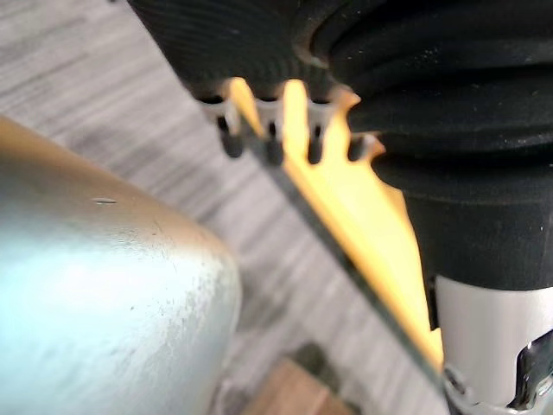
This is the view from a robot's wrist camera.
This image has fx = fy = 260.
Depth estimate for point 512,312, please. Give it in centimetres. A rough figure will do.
6cm.
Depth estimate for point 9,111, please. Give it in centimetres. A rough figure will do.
42cm.
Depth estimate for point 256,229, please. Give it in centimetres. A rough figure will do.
63cm.
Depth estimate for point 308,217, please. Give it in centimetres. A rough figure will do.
70cm.
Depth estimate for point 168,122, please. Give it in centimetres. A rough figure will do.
55cm.
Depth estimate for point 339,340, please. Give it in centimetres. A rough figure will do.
72cm.
